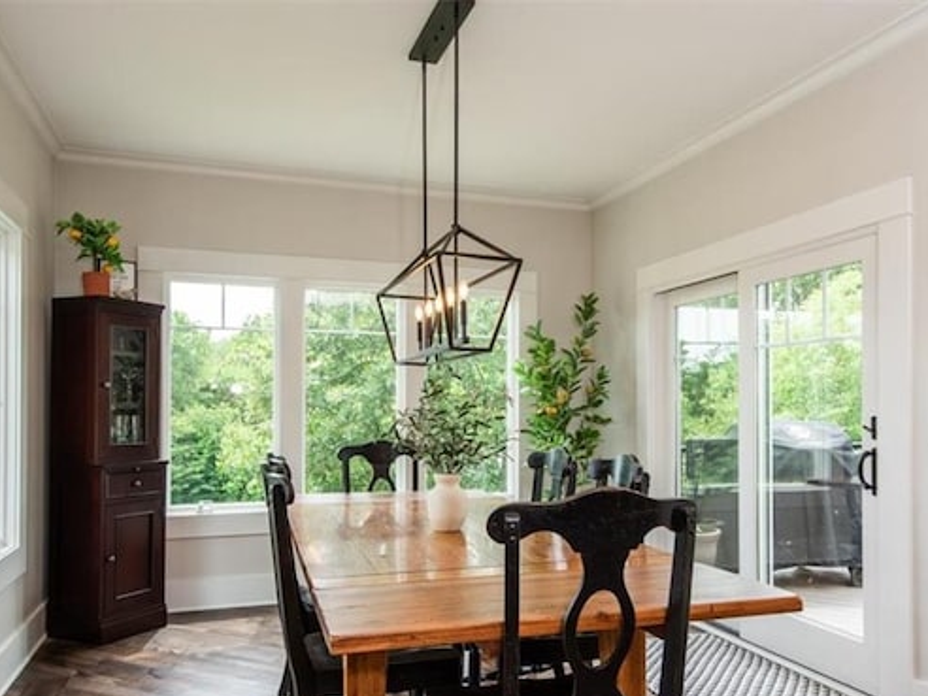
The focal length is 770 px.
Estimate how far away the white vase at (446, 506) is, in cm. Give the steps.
Edges: (446, 473), (446, 532)
Physical span ~ 21.2 cm
Span in pixels = 532 - 473 = 59 px
Distance = focal length * physical span / span in pixels = 770 * 21.2 / 59 = 276.7 cm
